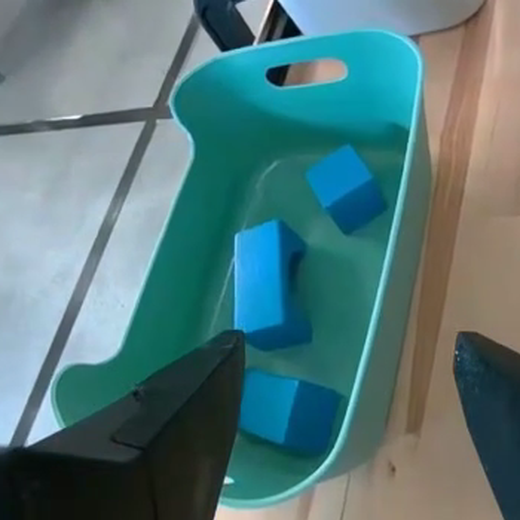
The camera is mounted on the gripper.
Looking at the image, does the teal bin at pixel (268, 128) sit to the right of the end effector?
no
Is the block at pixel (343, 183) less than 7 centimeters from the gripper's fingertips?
no
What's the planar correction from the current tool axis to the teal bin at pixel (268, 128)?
Move 3.9 centimeters to the left and 3.8 centimeters up.
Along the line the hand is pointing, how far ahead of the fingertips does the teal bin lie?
That'd be 20.3 centimeters.
